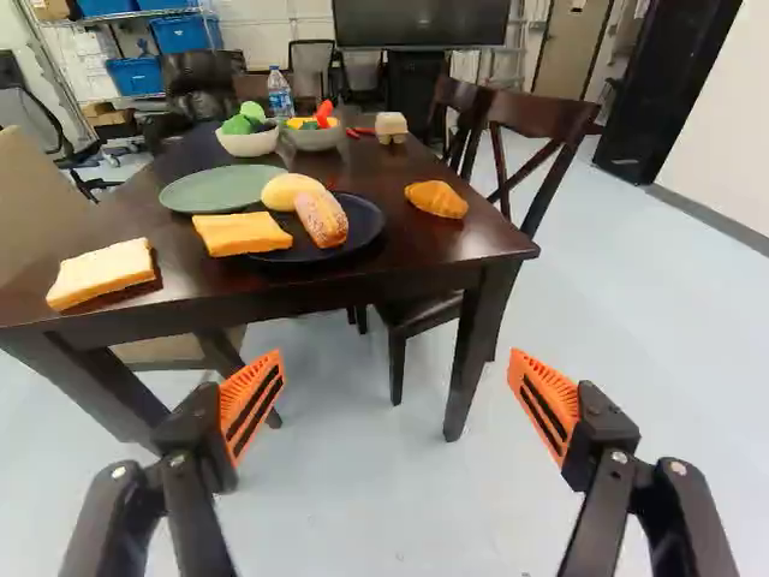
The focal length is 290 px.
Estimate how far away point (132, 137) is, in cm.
313.6
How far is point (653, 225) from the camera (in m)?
1.98
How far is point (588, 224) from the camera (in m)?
1.98
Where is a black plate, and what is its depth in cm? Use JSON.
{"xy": [364, 216], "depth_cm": 51.5}
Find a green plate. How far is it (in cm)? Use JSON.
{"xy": [225, 189], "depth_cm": 64.5}
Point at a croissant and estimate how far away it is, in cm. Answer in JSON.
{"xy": [434, 197], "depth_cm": 51.4}
